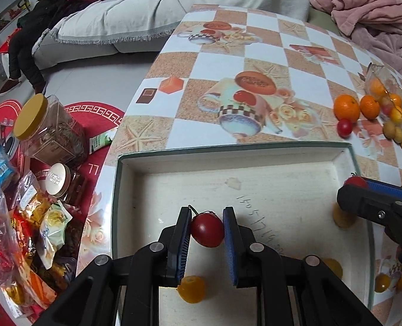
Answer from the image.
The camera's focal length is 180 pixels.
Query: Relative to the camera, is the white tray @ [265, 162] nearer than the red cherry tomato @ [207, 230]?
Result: no
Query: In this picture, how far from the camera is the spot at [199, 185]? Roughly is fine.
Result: 154 mm
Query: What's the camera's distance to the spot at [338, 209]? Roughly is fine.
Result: 129 mm
